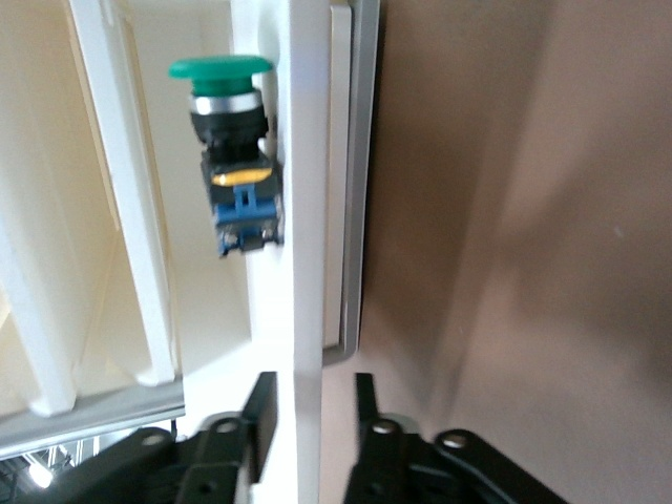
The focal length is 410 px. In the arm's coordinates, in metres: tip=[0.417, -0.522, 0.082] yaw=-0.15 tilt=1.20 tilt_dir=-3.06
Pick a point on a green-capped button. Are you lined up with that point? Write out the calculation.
Green-capped button: pixel (217, 76)
Where the gripper would land if lowered vertically: (483, 363)
Error right in the image: about -0.029 m
Error up in the image: about 0.128 m
Image right, in the arm's axes = (cos(yaw), sin(yaw)) = (cos(-0.15), sin(-0.15)) = (0.989, -0.149)
Image up, in the arm's axes = (-sin(yaw), cos(yaw)) = (0.149, 0.989)
Move = error right * image right + error up * image up = -0.029 * (0.989, -0.149) + 0.128 * (0.149, 0.989) = (-0.010, 0.131) m
Target = tip + move = (0.417, -0.522) + (-0.010, 0.131) = (0.407, -0.391) m
Distance to move = sqrt((-0.010)^2 + 0.131^2) = 0.131 m
Lined up (within 0.02 m)? 0.131 >= 0.02, so no
